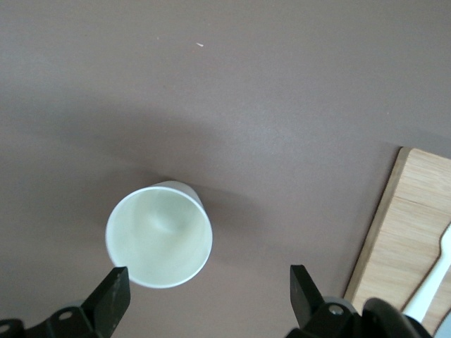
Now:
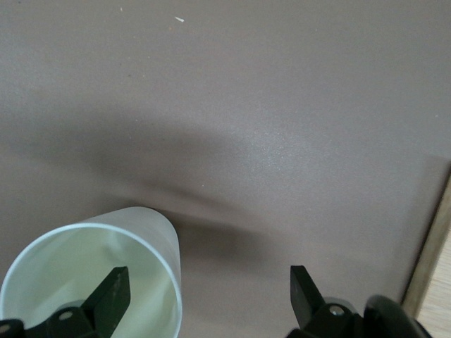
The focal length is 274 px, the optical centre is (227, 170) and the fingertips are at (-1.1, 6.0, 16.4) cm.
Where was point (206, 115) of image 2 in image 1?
[219, 114]
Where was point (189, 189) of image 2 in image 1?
[207, 169]
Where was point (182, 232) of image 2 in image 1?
[203, 199]
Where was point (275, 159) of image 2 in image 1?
[269, 146]
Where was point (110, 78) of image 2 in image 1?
[150, 88]
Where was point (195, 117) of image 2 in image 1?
[211, 116]
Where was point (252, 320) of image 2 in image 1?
[252, 263]
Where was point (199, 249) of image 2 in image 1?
[214, 211]
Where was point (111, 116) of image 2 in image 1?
[151, 115]
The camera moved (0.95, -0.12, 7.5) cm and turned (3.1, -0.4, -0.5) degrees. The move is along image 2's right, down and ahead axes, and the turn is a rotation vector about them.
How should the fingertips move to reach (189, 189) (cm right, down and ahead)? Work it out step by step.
Match in image 1: (207, 169)
Lens distortion: small
With the camera's turn undone = (207, 169) rotated by (-3.1, 0.4, 0.5) degrees = (209, 184)
Shift in x = 209 − 189 = 20 px
Pixels from centre = 209 − 227 = -18 px
Depth = (focal length × move right − pixels from centre × move ahead) / shift = (274 × 0.95 − (-18) × 7.5) / 20 = (260.3 − (-135)) / 20 = 395.3 / 20 = 19.8 cm
Right of the camera = (x − centre x) × depth / focal length = (189 − 227) × 19.8 / 274 = -2.7 cm
Down from the camera = (y − centre y) × depth / focal length = (189 − 170) × 19.8 / 274 = 1.4 cm
Offset = (right, down, depth) − fingertips = (-2.7, 1.4, 19.8) − (-1.1, 6.0, 16.4) = (-1.6, -4.6, 3.4) cm
Between the fingers? no
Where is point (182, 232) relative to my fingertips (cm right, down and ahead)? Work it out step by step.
Match in image 1: (203, 199)
Lens distortion: small
With the camera's turn undone = (203, 199) rotated by (-3.1, 0.4, 0.5) degrees = (204, 214)
Shift in x = 204 − 182 = 22 px
Pixels from centre = 204 − 227 = -23 px
Depth = (focal length × move right − pixels from centre × move ahead) / shift = (274 × 0.95 − (-23) × 7.5) / 22 = (260.3 − (-172.5)) / 22 = 432.8 / 22 = 19.7 cm
Right of the camera = (x − centre x) × depth / focal length = (182 − 227) × 19.7 / 274 = -3.2 cm
Down from the camera = (y − centre y) × depth / focal length = (232 − 170) × 19.7 / 274 = 4.5 cm
Offset = (right, down, depth) − fingertips = (-3.2, 4.5, 19.7) − (-1.1, 6.0, 16.4) = (-2.1, -1.5, 3.3) cm
Between the fingers? no
